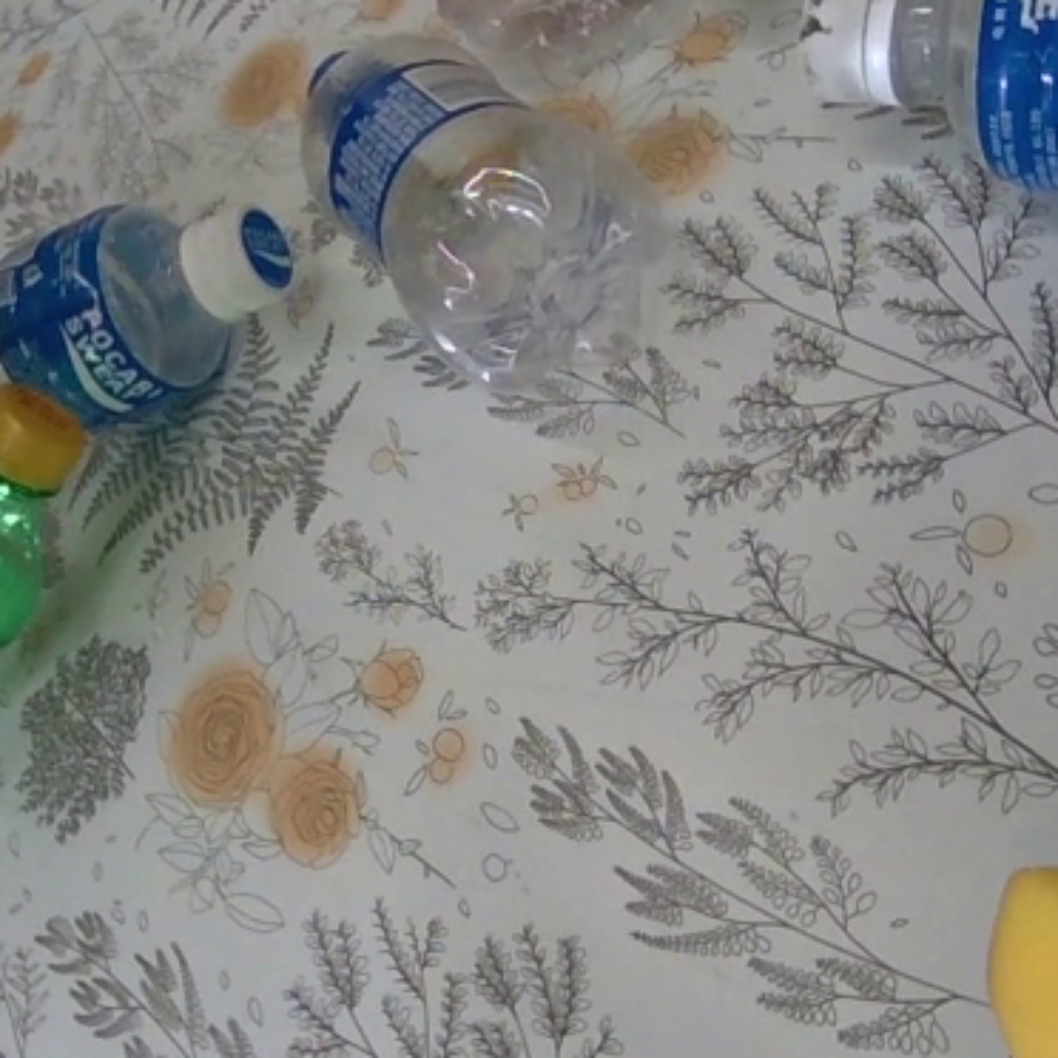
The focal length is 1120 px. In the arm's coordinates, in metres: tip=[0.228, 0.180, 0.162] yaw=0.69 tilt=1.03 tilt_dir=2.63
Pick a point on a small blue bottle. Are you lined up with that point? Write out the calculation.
Small blue bottle: pixel (98, 308)
Where the gripper would land, going straight down: (859, 1012)
Offset right in the image: about -0.164 m
Offset up in the image: about 0.194 m
Image right, in the arm's axes = (cos(yaw), sin(yaw)) = (cos(0.69), sin(0.69)) = (0.771, 0.637)
Image up, in the arm's axes = (-sin(yaw), cos(yaw)) = (-0.637, 0.771)
Move = offset right * image right + offset up * image up = -0.164 * (0.771, 0.637) + 0.194 * (-0.637, 0.771) = (-0.250, 0.045) m
New position = tip + move = (0.228, 0.180) + (-0.250, 0.045) = (-0.022, 0.225) m
Distance to move = sqrt((-0.250)^2 + 0.045^2) = 0.254 m
Lined up (within 0.02 m)? 0.254 >= 0.02, so no
